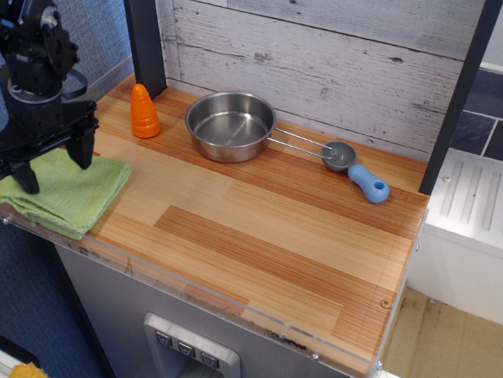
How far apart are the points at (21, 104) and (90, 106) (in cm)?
6.6
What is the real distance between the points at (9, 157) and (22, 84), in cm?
6.8
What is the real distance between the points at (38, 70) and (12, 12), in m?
0.06
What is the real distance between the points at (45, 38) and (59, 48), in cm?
3.0
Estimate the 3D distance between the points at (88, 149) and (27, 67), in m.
0.12
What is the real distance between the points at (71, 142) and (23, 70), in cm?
11.3
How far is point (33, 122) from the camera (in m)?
0.39
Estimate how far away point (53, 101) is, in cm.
38.1
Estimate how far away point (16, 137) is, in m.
0.40
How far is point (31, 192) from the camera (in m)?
0.44
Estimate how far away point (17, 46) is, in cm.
35.5
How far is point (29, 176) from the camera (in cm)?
42.1
